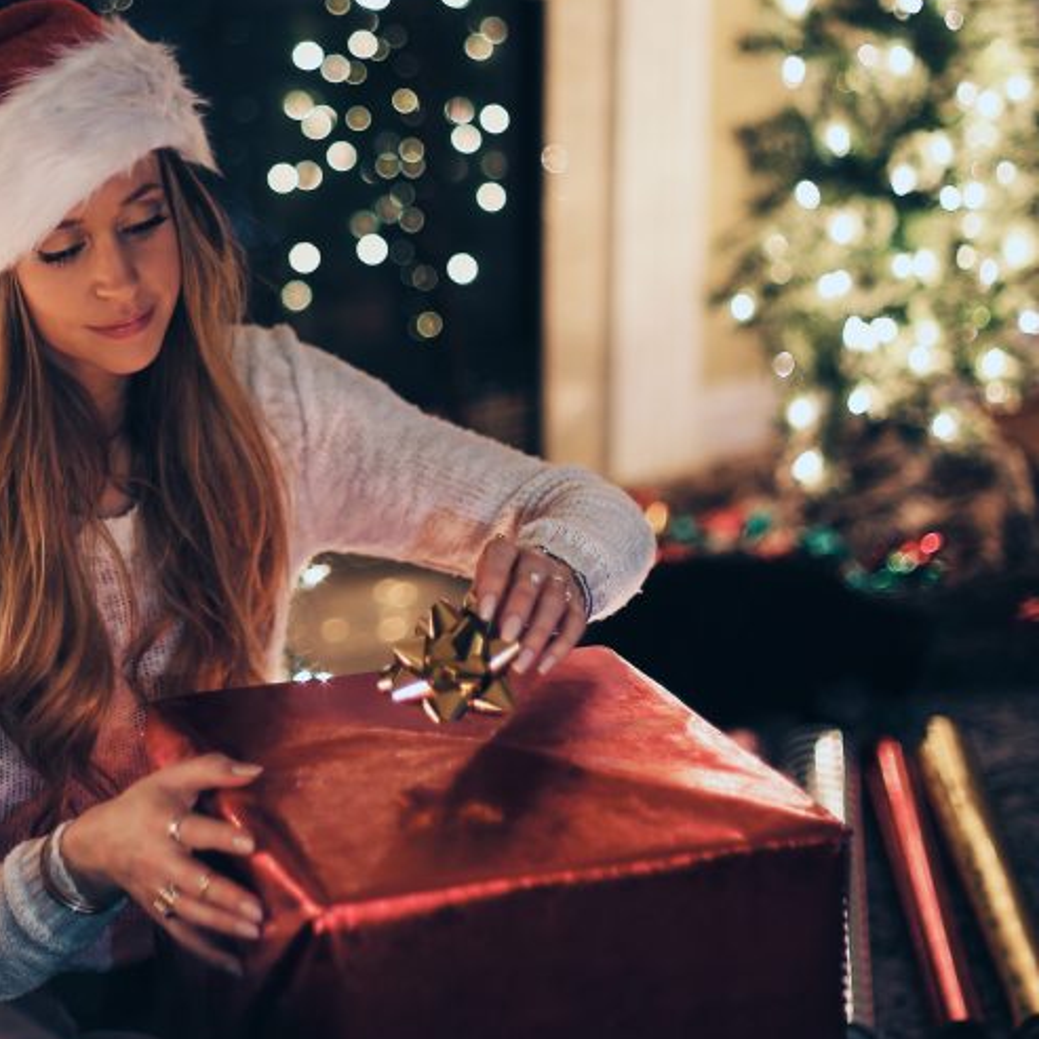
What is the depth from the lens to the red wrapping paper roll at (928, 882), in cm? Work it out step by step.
Opposite edges: (879, 741), (961, 1028)
True size parallel to the image plane: about 36.1 cm
Size in pixels = sqrt((961 - 879)^2 + (1028 - 741)^2) = 298 px
Focal length: about 2410 px
Depth = focal length * true size / size in pixels = 2410 * 36.1 / 298 = 291.9 cm
